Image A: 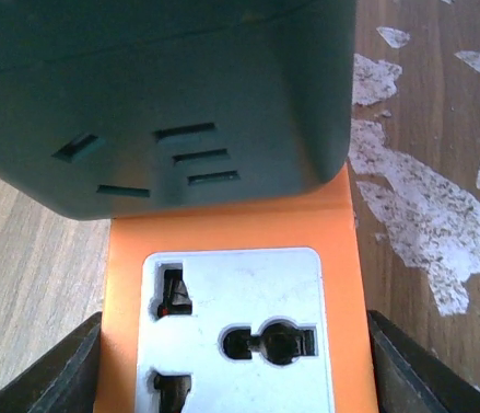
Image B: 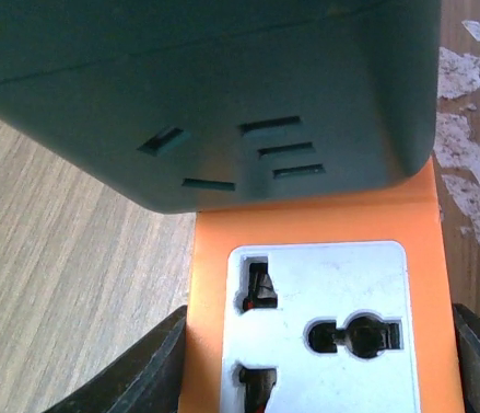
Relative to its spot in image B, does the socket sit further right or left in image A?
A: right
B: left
B
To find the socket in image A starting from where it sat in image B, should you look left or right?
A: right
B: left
B
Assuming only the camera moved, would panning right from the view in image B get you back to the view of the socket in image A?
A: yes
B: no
A
